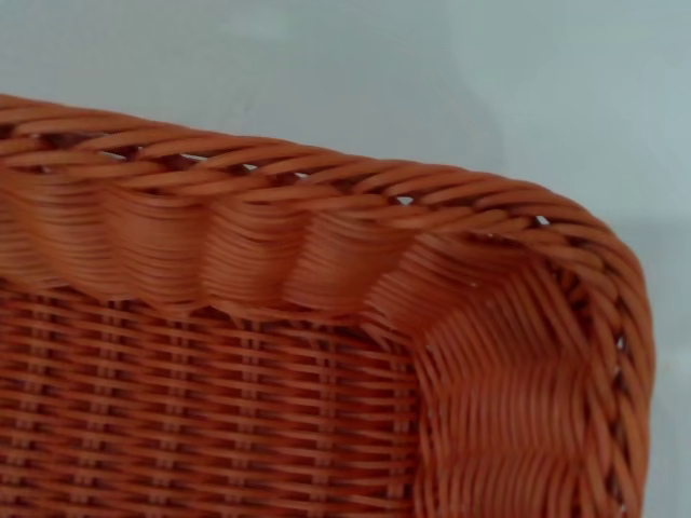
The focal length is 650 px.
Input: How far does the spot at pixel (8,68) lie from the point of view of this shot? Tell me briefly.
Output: The range from the camera to the spot at pixel (8,68) is 212 millimetres.
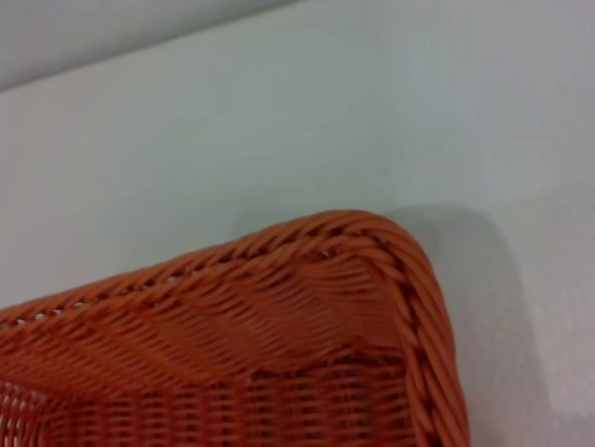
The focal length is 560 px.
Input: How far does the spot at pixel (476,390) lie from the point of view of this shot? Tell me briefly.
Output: The range from the camera to the spot at pixel (476,390) is 241 millimetres.
